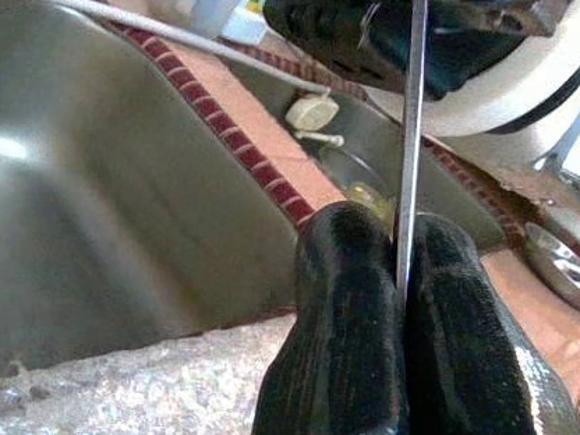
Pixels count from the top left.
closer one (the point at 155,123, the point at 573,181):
The point at 573,181.
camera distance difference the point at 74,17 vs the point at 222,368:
24.9 cm.
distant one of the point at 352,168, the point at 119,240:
The point at 352,168.
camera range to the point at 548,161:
15.0 cm.
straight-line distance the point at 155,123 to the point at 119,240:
10.1 cm.
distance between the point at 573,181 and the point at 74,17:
40.7 cm.
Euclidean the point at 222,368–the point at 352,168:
67.8 cm.
